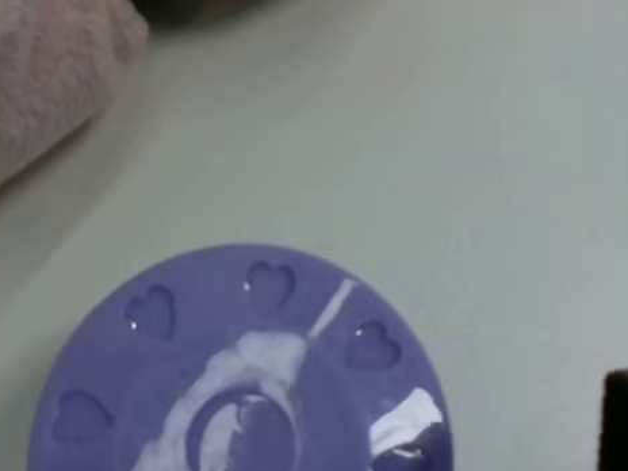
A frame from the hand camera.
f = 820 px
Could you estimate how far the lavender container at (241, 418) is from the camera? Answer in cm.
Its depth is about 14.3 centimetres.
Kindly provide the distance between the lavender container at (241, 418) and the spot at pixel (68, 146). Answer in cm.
Just about 10.1 centimetres.
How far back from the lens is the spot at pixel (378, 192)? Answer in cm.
I'd say 20.8 centimetres.
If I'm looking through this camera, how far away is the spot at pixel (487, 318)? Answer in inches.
It's about 7.7 inches away.
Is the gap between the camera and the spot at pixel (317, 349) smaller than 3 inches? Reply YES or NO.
NO
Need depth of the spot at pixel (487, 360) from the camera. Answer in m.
It's 0.193 metres away.
